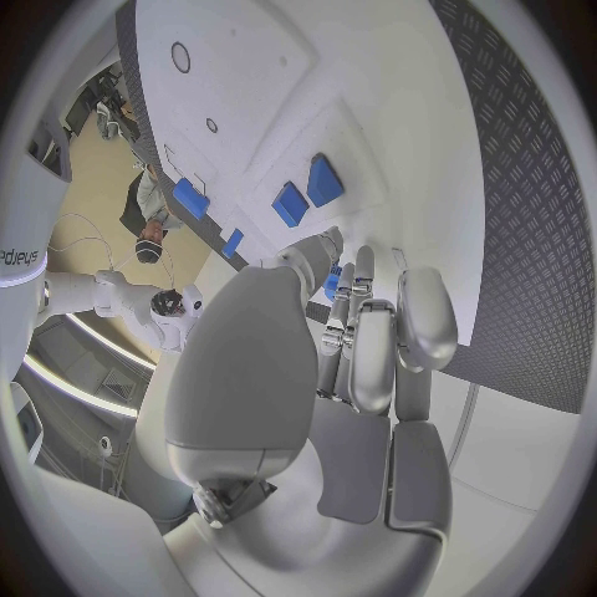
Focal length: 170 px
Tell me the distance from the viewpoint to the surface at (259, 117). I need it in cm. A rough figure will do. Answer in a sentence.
The surface at (259, 117) sits 8 centimeters from the camera.
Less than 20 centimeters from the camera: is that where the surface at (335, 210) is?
yes
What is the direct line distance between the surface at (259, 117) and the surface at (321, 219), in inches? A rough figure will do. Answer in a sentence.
The straight-line distance between the surface at (259, 117) and the surface at (321, 219) is 3 inches.
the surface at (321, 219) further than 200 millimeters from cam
no
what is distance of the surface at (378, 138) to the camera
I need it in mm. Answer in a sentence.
The depth of the surface at (378, 138) is 61 millimeters.
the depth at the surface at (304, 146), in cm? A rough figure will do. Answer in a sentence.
The surface at (304, 146) has a depth from the camera of 8 centimeters.
